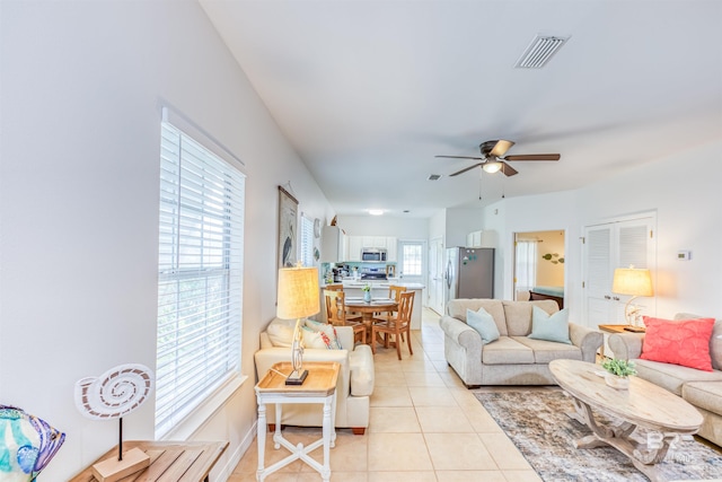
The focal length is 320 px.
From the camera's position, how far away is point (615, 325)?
406cm

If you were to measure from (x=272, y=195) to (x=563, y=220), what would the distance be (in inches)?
206

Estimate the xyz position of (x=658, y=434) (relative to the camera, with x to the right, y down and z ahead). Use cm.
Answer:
(203, 132, 219)

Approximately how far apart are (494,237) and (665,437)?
5.11 m

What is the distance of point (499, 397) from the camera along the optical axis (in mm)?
3283

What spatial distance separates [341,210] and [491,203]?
12.0 ft

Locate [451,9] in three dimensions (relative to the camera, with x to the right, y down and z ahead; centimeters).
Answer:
(46, -116, 161)

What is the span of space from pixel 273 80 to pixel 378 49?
83 cm

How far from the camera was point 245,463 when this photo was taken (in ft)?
7.24

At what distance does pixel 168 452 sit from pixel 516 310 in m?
3.97

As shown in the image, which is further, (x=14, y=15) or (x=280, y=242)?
(x=280, y=242)

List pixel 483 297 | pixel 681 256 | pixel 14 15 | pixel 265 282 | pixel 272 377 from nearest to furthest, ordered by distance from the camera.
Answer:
pixel 14 15
pixel 272 377
pixel 265 282
pixel 681 256
pixel 483 297

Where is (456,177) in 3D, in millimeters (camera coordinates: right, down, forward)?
(1443, -956, 4852)

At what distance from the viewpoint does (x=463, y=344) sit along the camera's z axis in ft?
11.5

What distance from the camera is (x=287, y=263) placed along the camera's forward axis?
136 inches

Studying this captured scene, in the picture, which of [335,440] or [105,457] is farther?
[335,440]

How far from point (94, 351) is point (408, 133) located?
9.64 feet

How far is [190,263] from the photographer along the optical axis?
5.44 ft

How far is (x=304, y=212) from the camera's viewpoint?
449 cm

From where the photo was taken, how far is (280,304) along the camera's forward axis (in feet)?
6.93

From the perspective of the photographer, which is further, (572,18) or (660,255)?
(660,255)

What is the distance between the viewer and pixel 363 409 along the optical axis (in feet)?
8.39

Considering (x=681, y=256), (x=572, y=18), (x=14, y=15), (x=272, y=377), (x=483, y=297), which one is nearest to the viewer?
(x=14, y=15)
